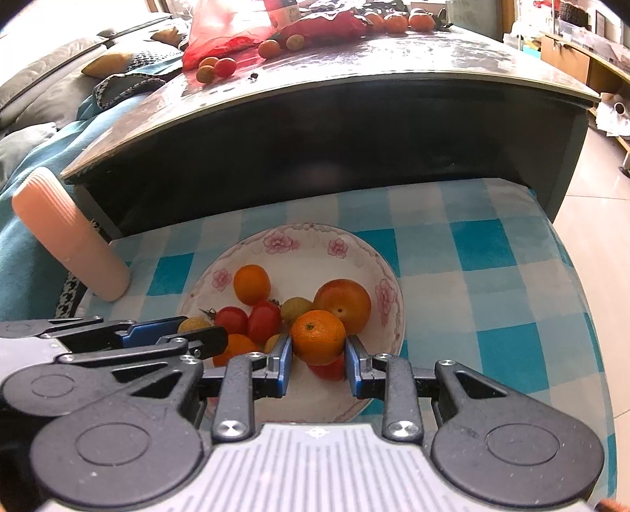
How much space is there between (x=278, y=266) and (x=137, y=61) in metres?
1.210

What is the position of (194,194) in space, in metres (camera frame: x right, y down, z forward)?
(-0.145, -0.093, 0.315)

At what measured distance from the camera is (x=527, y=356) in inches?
6.98

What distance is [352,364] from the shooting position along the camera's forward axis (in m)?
0.109

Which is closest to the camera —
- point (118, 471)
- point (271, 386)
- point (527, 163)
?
point (118, 471)

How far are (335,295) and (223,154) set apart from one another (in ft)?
0.608

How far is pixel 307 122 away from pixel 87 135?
418mm

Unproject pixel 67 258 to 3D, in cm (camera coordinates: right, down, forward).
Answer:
(-27.1, -1.6, 23.2)

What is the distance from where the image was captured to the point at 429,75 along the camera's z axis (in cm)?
18.2

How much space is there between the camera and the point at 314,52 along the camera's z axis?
29.4cm

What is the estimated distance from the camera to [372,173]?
0.286m

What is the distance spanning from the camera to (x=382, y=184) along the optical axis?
0.297m

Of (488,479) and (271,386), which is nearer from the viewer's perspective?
(488,479)

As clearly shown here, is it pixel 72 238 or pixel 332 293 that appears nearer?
pixel 332 293

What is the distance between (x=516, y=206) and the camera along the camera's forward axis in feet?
0.828

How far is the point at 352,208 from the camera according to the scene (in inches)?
11.70

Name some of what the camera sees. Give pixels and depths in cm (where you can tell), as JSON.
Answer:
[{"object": "dark worktop", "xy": [354, 59], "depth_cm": 23.0}, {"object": "larger reddish-orange fruit", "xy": [342, 301], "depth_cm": 19.4}, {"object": "red plastic bag", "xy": [236, 35], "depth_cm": 47.9}, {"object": "peach-coloured ribbed cylinder", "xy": [66, 236], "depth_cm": 21.9}, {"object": "red tomato", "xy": [326, 368]}, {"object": "floral plate", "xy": [307, 240], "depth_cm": 26.2}]

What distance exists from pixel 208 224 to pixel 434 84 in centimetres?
29.0
